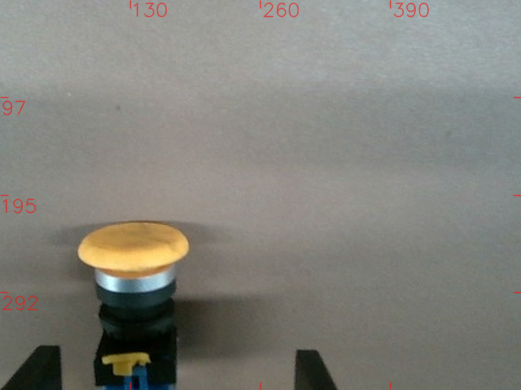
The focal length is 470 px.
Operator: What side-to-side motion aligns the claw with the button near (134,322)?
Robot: 0.015 m to the left
